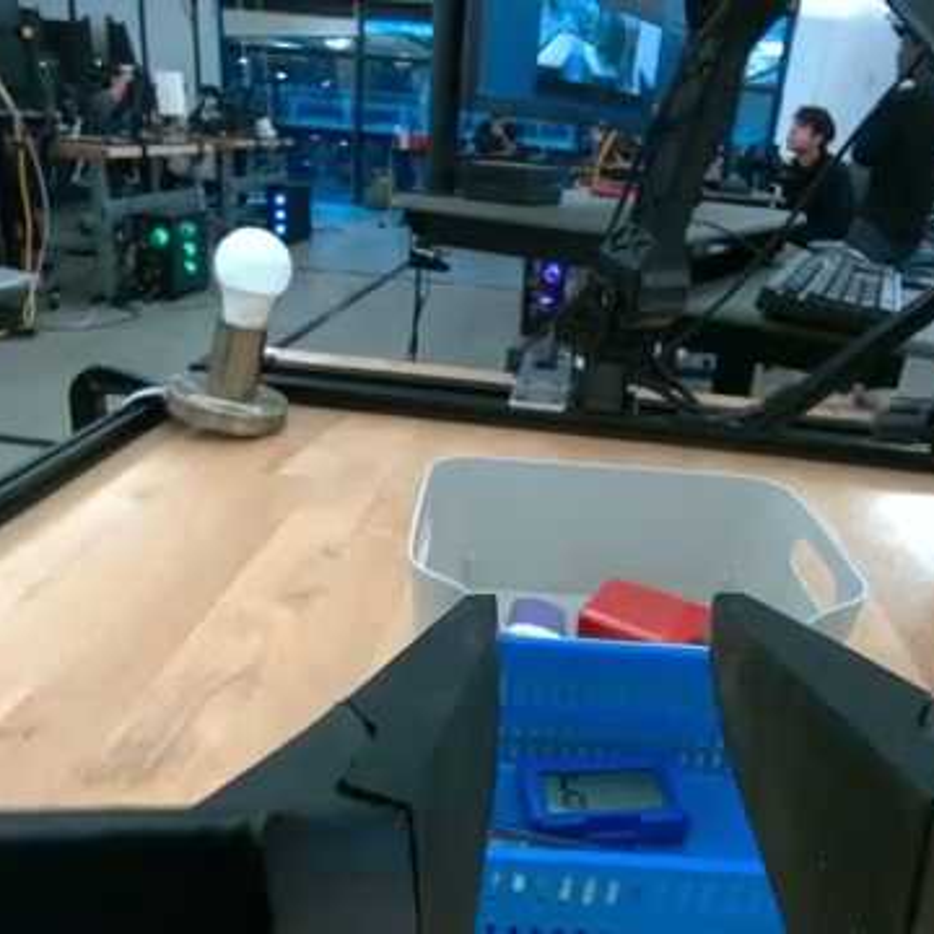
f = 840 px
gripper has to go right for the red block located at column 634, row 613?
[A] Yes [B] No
[A]
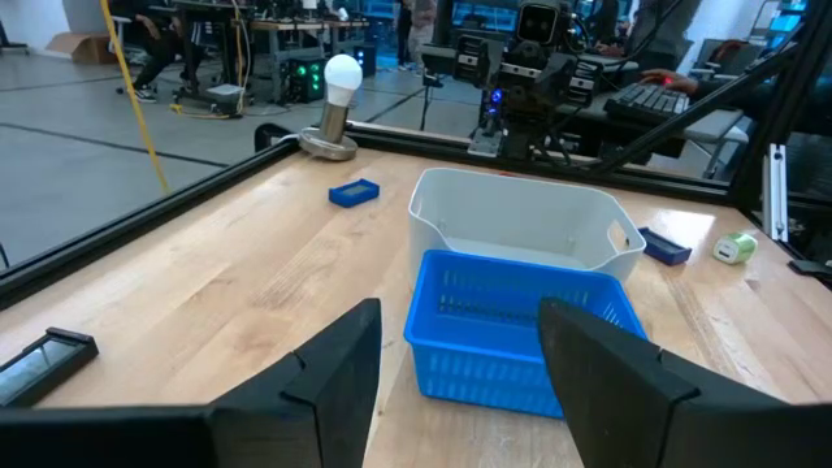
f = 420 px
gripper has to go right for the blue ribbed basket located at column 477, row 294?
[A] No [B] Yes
[B]
